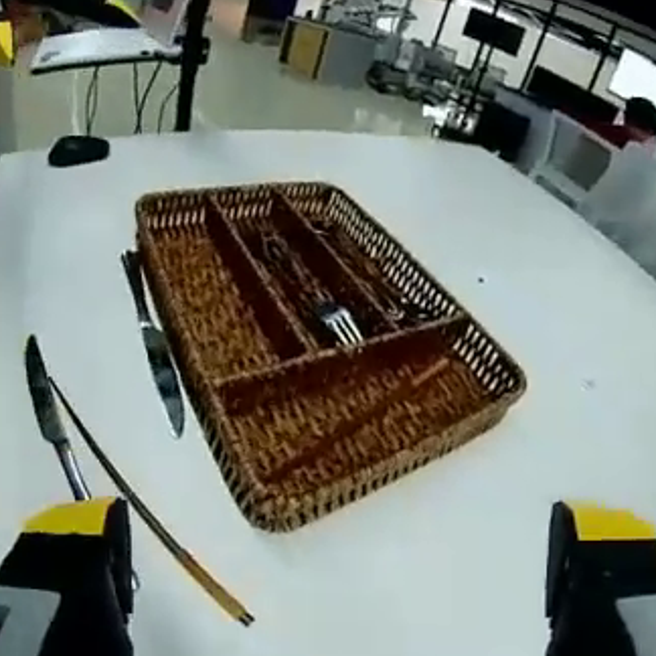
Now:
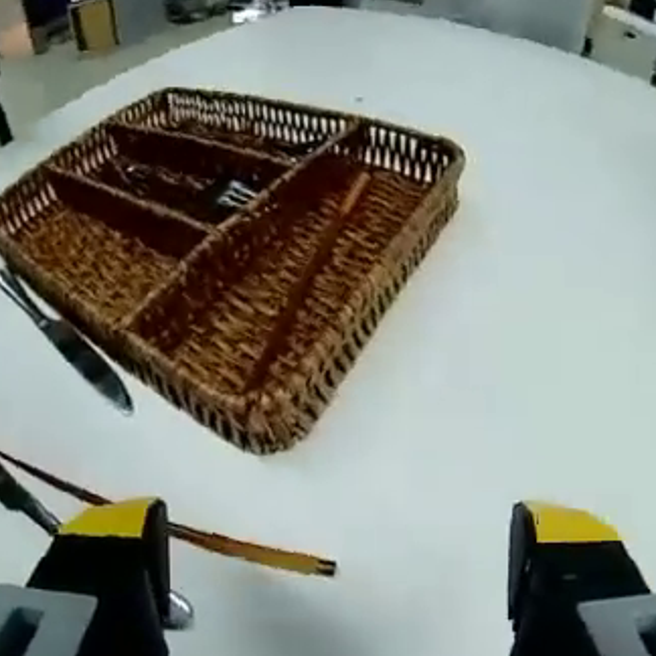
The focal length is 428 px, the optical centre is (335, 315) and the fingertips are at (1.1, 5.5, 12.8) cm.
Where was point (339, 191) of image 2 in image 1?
[419, 363]
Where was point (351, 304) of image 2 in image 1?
[374, 467]
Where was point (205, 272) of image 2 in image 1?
[288, 376]
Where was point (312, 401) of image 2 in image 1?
[308, 513]
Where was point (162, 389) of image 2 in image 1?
[211, 440]
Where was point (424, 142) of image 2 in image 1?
[502, 360]
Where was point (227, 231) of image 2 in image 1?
[321, 358]
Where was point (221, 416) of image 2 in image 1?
[244, 488]
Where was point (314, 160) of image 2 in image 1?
[413, 334]
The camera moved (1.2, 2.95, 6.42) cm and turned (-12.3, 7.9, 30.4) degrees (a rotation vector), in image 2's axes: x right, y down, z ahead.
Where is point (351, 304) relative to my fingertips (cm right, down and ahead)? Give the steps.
Same point in image 1: (374, 467)
Lens distortion: too large to triangulate
Depth by eye ≈ 19.8 cm
Right of the camera = (x - centre x) × depth / focal length = (351 - 335) × 19.8 / 428 = 0.7 cm
Down from the camera = (y - centre y) × depth / focal length = (304 - 315) × 19.8 / 428 = -0.5 cm
Offset = (right, down, depth) - fingertips = (0.7, -0.5, 19.8) - (1.1, 5.5, 12.8) = (-0.4, -6.0, 7.0) cm
Would closing now pinch that exact spot? no
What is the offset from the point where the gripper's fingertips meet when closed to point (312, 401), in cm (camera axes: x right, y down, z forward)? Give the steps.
Same point in image 1: (308, 513)
Lens distortion: too large to triangulate
Depth by eye ≈ 20.2 cm
Right of the camera = (x - centre x) × depth / focal length = (312 - 335) × 20.2 / 428 = -1.1 cm
Down from the camera = (y - centre y) × depth / focal length = (401 - 315) × 20.2 / 428 = 4.1 cm
Offset = (right, down, depth) - fingertips = (-1.1, 4.1, 20.2) - (1.1, 5.5, 12.8) = (-2.2, -1.4, 7.4) cm
Would closing now pinch that exact spot? no
